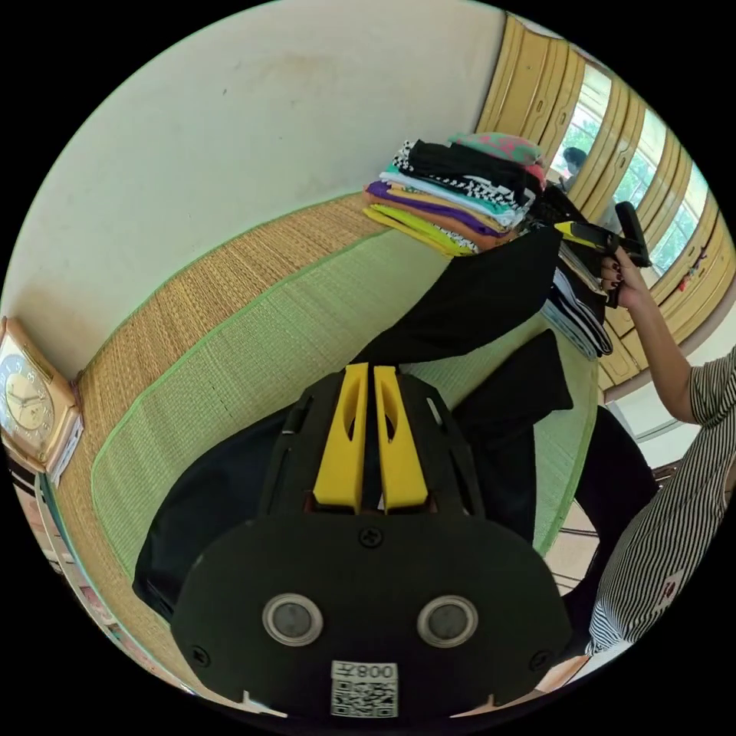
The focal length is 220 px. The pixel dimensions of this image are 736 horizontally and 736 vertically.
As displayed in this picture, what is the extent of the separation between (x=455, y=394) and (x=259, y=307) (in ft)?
1.322

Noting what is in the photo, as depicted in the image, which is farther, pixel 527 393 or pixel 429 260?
pixel 429 260

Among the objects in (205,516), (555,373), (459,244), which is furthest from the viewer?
(459,244)

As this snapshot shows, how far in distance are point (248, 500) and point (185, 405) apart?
19.4 cm

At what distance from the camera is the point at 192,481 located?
9.18 inches

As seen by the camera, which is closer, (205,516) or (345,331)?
(205,516)

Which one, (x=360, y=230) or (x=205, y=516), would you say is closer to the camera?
(x=205, y=516)

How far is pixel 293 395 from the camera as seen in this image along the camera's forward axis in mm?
323

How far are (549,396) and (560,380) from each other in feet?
0.253

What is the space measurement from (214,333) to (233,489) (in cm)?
28.1

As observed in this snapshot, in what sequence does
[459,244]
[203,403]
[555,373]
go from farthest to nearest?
[459,244]
[555,373]
[203,403]

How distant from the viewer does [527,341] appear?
427 millimetres

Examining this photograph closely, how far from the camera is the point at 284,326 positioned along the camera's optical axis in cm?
37.0

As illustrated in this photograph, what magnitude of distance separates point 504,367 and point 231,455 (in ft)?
1.642

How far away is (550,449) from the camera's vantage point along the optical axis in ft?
1.074

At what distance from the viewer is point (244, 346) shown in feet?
1.129

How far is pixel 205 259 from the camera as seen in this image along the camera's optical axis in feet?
1.354

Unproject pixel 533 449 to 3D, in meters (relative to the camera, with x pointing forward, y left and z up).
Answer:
(0.321, -0.305, -0.141)

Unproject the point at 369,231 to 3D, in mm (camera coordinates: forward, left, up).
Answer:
(533, 2, 403)

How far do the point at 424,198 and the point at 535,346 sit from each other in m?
0.471

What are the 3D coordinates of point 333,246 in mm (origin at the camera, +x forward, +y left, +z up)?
(482, 94, 321)

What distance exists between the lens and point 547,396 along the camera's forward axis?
0.357 metres

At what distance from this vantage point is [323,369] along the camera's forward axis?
0.347m
